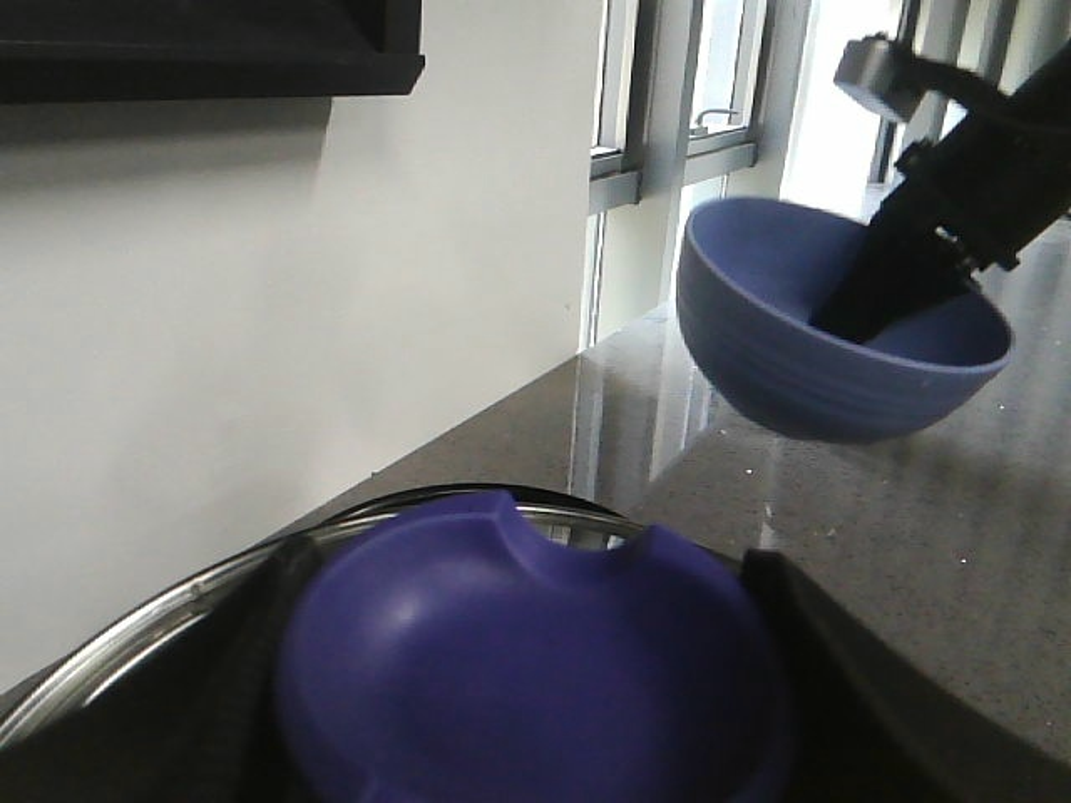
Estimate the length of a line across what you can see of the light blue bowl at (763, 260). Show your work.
Real size ≈ 12.8 cm
Edge pixels: (682, 250), (954, 408)
Size in pixels = √((954 - 682)² + (408 - 250)²) = 315 px
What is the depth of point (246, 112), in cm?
46.5
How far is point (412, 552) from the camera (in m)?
0.103
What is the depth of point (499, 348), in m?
0.773
